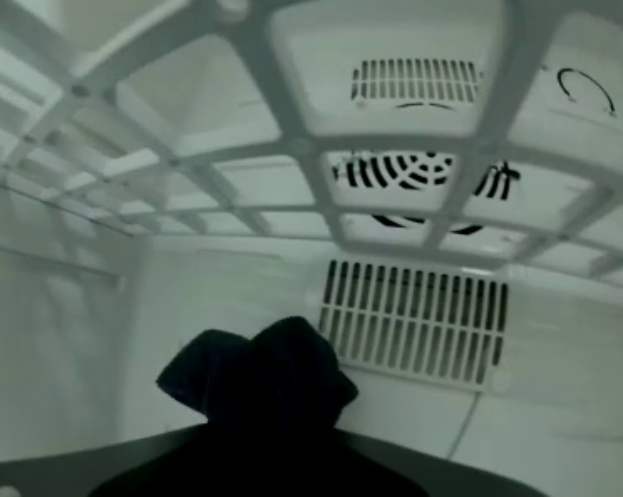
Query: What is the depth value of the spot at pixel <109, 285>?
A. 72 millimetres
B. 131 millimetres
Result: B
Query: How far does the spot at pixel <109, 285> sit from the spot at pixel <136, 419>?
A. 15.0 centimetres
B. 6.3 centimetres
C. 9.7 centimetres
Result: C
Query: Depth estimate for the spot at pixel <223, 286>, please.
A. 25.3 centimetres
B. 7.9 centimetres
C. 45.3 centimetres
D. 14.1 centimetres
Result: D
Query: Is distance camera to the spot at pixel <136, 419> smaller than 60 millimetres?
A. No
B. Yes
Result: A
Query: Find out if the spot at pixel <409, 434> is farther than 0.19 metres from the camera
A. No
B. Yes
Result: A
